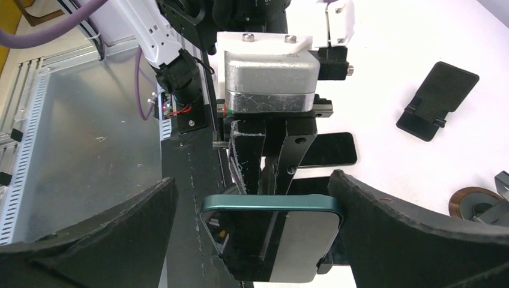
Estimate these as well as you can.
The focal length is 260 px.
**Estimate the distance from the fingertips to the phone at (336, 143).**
about 413 mm

